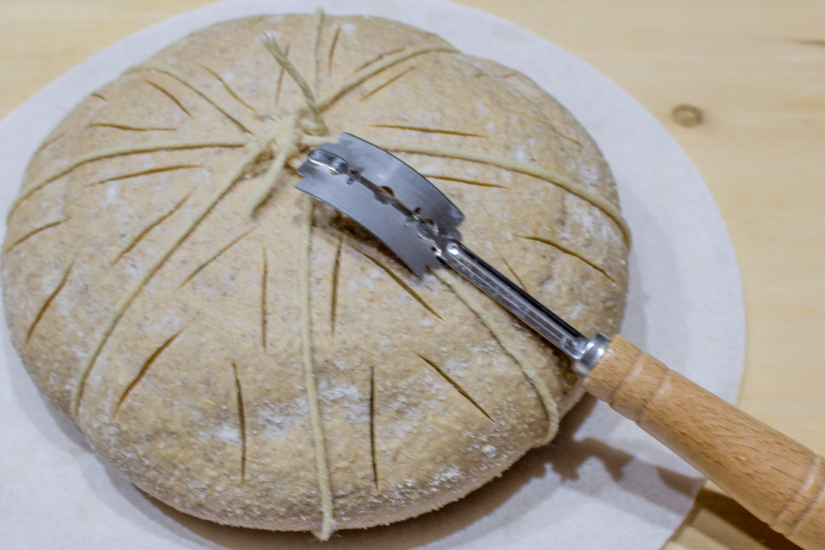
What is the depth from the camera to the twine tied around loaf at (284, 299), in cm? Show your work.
Opposite edges: (1, 276), (628, 276)
Real span across the line of sight ≈ 15.1 cm
Span in pixels = 628 - 1 = 627 px
Focal length ≈ 1690 px
Depth = focal length * real span / span in pixels = 1690 * 15.1 / 627 = 40.7 cm
